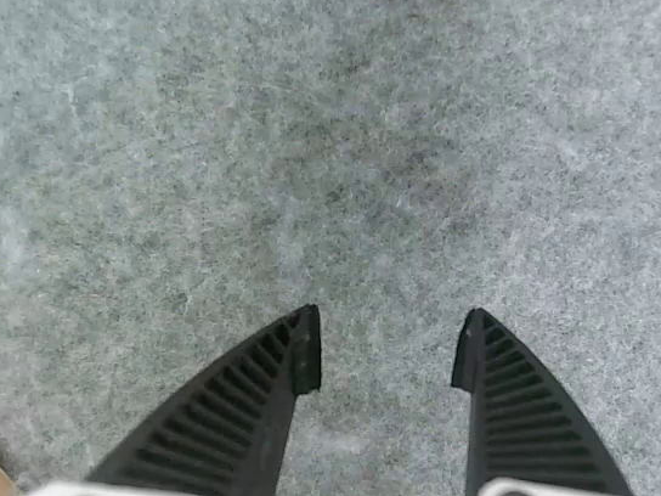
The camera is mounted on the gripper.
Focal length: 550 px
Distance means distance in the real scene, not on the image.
Question: How far would I have to move to get from pixel 363,113 to pixel 283,57 in a straight line?
Answer: ~3.2 cm

Question: How far would I have to move to get from pixel 331,140 to pixel 247,91 in a straight line?
Answer: ~3.2 cm

Question: How far would I have to move to get from pixel 458,455 to pixel 10,84 in a straight line?
Answer: ~19.0 cm

